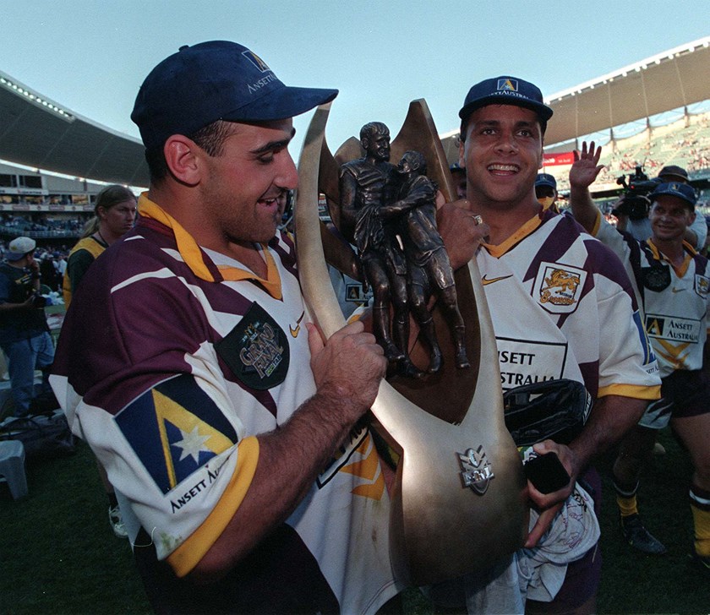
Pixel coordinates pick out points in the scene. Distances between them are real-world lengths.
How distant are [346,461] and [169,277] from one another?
74 cm

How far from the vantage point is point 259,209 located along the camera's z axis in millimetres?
1547

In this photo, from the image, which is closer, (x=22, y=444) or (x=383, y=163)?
(x=383, y=163)

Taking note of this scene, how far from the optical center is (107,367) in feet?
3.89

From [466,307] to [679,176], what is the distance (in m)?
4.98

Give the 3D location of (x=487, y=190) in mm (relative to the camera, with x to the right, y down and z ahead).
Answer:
(492, -435, 2047)

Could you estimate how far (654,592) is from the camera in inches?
126

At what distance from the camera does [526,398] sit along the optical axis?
65.4 inches

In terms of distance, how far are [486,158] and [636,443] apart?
273 cm

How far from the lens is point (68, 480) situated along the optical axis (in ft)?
16.4

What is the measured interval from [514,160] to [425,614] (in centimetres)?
248

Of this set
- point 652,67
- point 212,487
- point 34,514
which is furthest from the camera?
point 652,67

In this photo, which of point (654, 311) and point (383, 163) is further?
point (654, 311)

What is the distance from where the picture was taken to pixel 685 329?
3.85 m

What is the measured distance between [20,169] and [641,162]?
47687 mm

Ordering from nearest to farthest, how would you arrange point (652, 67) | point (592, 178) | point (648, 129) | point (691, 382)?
point (592, 178) → point (691, 382) → point (652, 67) → point (648, 129)

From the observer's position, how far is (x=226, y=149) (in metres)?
1.46

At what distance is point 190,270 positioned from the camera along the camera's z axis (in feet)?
4.66

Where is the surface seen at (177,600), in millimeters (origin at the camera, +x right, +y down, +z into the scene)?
(-473, 783, 1472)

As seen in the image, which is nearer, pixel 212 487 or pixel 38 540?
pixel 212 487

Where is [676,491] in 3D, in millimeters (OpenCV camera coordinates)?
(2593, 1482, 4438)

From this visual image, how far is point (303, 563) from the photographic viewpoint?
5.06 feet

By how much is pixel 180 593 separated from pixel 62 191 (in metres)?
54.4
